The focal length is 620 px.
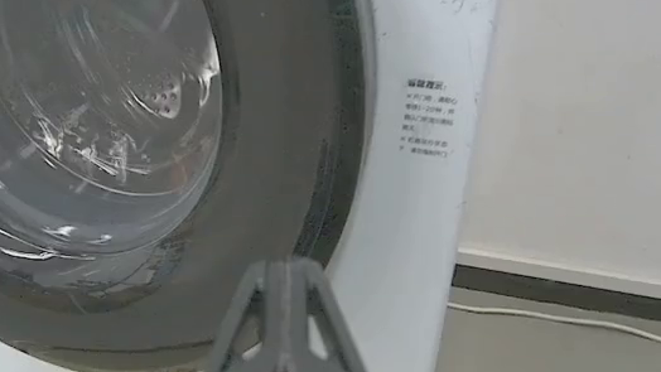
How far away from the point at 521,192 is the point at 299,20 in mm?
692

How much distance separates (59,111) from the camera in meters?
0.49

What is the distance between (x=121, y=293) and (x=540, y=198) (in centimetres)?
68.2

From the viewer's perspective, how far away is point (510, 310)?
38.91 inches

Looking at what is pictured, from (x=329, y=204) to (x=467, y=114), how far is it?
95mm

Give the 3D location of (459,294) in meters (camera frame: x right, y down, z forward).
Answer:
(0.211, 0.180, 1.028)

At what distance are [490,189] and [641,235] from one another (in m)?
0.22

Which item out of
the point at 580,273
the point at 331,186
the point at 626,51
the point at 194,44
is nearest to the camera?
the point at 331,186

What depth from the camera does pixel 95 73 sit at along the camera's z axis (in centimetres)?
46.4

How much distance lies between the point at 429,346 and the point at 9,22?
0.40 metres

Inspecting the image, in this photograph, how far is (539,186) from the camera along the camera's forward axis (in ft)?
3.08

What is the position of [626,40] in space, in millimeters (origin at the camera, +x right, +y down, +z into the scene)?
(374, -182, 838)

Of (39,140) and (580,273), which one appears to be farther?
(580,273)

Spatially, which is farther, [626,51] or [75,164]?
[626,51]

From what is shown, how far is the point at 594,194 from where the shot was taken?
36.24 inches

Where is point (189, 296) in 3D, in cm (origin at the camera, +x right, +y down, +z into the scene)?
(-10.2, 8.1, 43.7)

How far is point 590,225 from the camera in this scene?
0.94 metres

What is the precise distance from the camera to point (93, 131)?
489 millimetres

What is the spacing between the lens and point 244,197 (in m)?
0.40

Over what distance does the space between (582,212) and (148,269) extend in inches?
27.47

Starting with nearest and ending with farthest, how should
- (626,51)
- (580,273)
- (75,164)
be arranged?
(75,164)
(626,51)
(580,273)

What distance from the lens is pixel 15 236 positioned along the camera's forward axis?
19.78 inches
